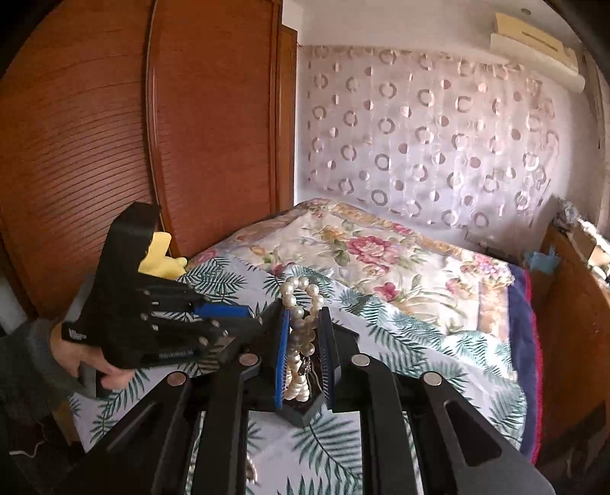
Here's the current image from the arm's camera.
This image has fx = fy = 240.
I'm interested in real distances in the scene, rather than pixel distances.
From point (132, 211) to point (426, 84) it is 2.03m.
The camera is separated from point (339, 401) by 0.07m.
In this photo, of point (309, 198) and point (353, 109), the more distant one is point (309, 198).
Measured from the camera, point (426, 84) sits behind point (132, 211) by 1.14m.
